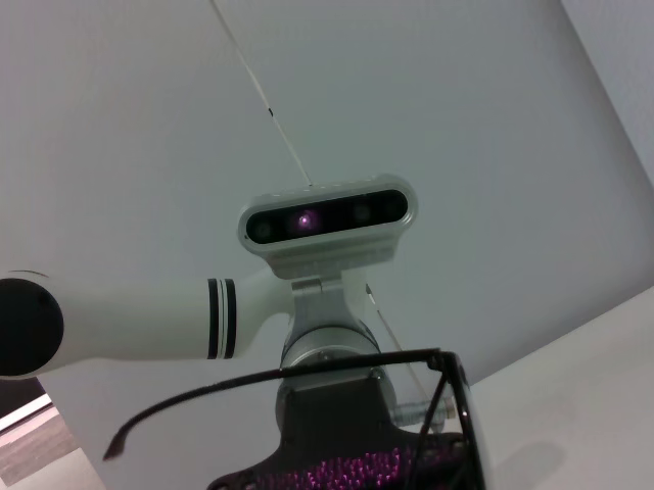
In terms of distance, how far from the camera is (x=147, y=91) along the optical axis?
645 mm

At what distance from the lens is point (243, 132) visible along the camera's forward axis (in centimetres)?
66.7

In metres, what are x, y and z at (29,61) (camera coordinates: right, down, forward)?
(-0.304, -0.185, 0.623)

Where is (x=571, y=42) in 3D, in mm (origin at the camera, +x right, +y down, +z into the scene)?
(271, -233, 711)

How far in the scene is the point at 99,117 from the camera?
2.102ft

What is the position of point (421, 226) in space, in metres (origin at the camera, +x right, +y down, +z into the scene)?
(0.101, -0.024, 0.712)

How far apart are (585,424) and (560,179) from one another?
29.1 centimetres

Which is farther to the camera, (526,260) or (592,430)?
(526,260)

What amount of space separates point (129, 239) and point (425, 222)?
328 millimetres

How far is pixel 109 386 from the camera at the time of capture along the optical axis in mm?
680

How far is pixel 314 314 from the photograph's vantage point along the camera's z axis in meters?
0.354

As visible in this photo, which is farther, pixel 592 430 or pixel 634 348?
pixel 634 348

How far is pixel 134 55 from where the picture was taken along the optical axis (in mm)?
638

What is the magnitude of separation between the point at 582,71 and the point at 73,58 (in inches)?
21.89

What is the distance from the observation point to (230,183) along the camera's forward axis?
67.1 centimetres

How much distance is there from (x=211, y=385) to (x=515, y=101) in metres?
0.471

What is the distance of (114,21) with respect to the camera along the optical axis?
0.631 m

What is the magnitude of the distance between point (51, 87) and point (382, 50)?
34.6 cm

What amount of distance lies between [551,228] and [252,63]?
393mm

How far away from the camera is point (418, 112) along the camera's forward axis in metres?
0.694
